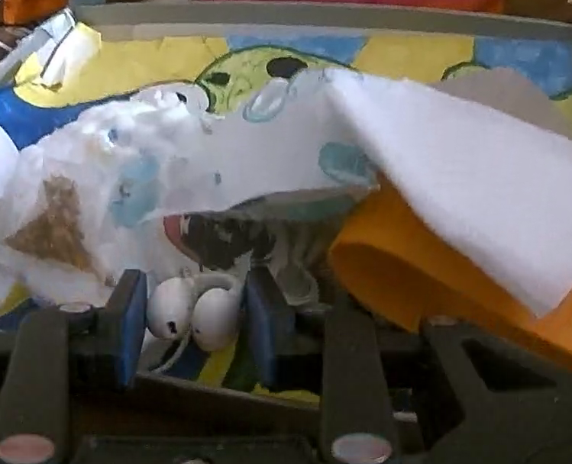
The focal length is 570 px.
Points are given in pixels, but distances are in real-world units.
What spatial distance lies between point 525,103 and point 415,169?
11.5 cm

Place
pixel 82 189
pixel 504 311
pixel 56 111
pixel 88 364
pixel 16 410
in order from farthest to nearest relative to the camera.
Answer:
1. pixel 56 111
2. pixel 82 189
3. pixel 504 311
4. pixel 88 364
5. pixel 16 410

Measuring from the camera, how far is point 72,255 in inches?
7.91

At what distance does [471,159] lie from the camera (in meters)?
0.14

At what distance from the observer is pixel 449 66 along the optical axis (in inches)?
12.74

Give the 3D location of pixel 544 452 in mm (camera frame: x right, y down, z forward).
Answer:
(31, 26, 59)

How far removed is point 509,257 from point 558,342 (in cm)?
2.9

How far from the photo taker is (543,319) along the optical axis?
0.14 m

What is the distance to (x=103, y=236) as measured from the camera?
0.21 metres

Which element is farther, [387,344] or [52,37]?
[52,37]

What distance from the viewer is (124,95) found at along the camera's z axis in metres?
0.34

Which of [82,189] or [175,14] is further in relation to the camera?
[175,14]

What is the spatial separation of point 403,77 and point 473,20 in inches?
2.37

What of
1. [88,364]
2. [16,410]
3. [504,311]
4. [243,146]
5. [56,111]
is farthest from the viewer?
[56,111]

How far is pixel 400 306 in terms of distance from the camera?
0.528 ft

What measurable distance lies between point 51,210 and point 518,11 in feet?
0.95

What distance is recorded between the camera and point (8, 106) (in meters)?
0.31

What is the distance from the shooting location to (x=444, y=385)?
0.256 ft

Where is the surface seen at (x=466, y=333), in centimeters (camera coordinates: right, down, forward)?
(2.9, 1.7, 8.9)

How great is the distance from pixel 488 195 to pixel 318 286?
8.0cm

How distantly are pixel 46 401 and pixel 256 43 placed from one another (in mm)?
321

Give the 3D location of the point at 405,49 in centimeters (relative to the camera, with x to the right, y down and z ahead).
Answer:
(7.5, -10.8, 33.4)
